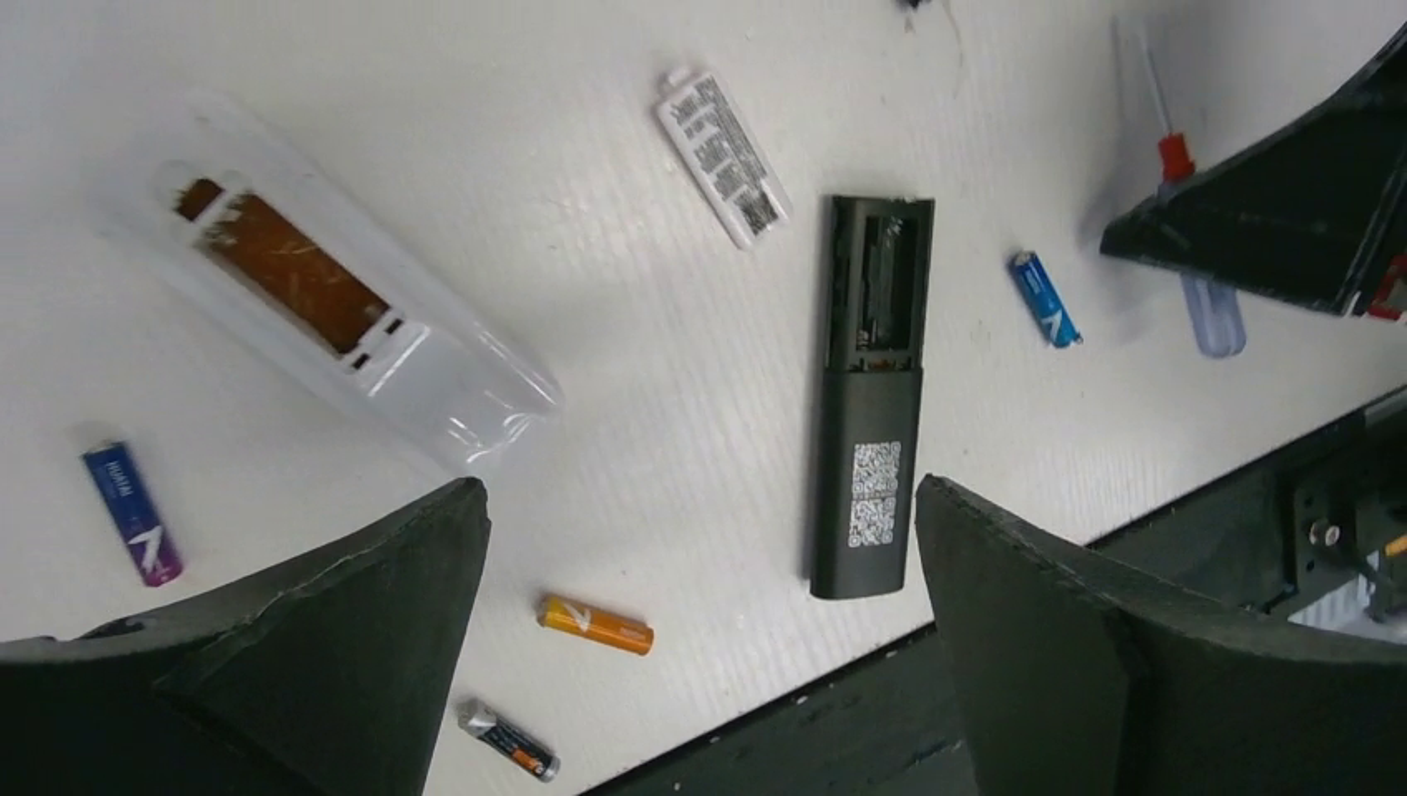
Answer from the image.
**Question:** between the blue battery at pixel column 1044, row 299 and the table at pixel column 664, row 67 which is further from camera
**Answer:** The blue battery, I'd say.

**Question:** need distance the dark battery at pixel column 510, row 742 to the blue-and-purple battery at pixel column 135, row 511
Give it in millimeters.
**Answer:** Around 140mm, point to point.

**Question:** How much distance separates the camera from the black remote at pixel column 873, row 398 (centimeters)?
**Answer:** It's roughly 26.0cm from the lens.

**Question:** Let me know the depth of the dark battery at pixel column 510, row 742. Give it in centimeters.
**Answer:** About 25.8cm.

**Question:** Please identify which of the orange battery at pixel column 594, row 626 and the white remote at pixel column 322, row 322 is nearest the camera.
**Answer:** The white remote, by the look of it.

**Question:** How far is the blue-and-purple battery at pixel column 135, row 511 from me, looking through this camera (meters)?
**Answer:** That's 0.205m.

